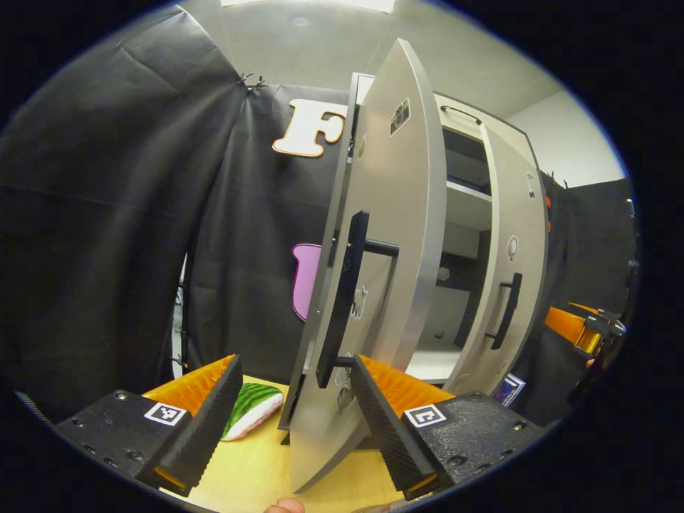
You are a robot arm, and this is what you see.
Input: Find the real distance, not the image one, between the point at column 233, row 180 and the point at column 312, row 159. Answer in mm.
Output: I'd say 262 mm.
Input: How far do you reckon the point at column 457, row 269 is from the point at column 203, row 173? Answer in mm.
Output: About 814 mm, straight-line.
Input: From this vantage point, how far off is the point at column 233, row 180? Answer in mm.
Output: It's about 610 mm away.
Input: Is the point at column 203, row 173 less than 1000 mm out from the lens? Answer yes or no.
Output: Yes
Input: From the point at column 171, row 334, how far is the point at column 453, row 283? Answer in mm.
Output: The distance is about 882 mm.
Input: Find the distance between the point at column 340, row 214 and the camera. Answer in mm.
Output: It's roughly 351 mm from the lens.
Input: How far from the camera would you say the point at column 312, row 159 is? Answer in mm.
Output: Roughly 665 mm.
Input: Is the point at column 453, row 283 in front of the point at column 171, row 334, as seen from the camera? Answer yes or no.
Output: No
